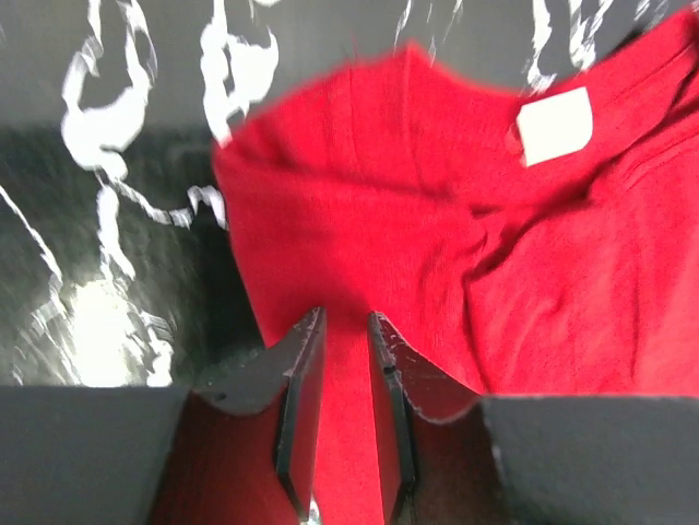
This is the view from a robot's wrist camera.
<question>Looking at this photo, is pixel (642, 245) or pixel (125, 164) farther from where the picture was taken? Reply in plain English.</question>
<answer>Pixel (642, 245), I'd say.</answer>
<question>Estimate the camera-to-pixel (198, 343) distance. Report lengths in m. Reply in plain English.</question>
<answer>Its depth is about 0.144 m.</answer>
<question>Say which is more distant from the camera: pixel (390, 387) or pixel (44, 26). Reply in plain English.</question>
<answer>Probably pixel (44, 26).</answer>
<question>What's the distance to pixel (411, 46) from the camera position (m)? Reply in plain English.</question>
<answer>Around 0.150 m.</answer>
